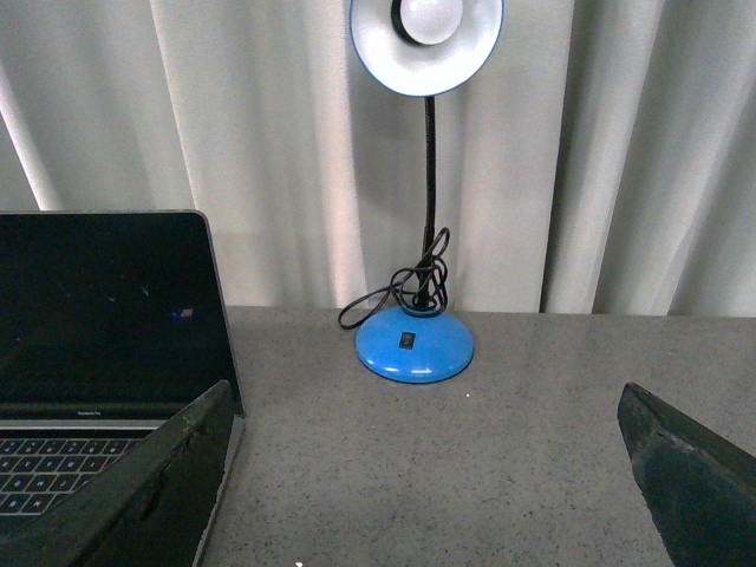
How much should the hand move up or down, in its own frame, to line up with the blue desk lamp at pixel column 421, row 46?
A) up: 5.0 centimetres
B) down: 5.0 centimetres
A
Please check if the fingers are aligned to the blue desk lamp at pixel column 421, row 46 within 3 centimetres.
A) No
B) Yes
A
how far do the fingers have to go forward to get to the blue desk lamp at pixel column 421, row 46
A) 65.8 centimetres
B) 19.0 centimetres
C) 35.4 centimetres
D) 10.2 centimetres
C
